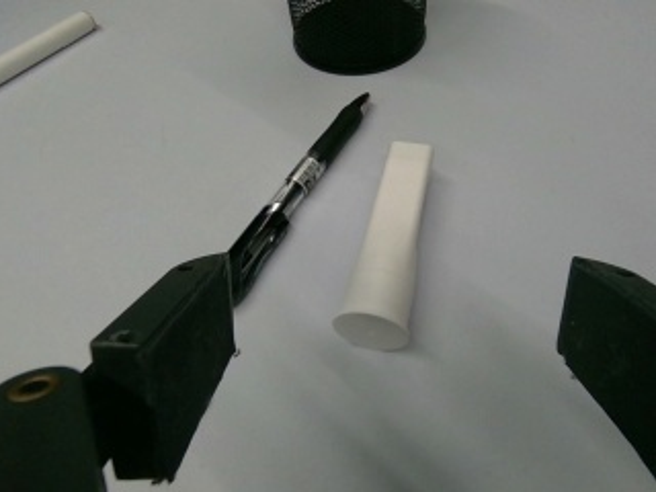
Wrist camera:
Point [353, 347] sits 16 cm from the camera.
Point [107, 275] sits 19 cm from the camera.
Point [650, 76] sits 23 cm from the camera.
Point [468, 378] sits 15 cm from the camera.
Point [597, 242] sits 18 cm from the camera.
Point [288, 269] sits 19 cm from the camera.
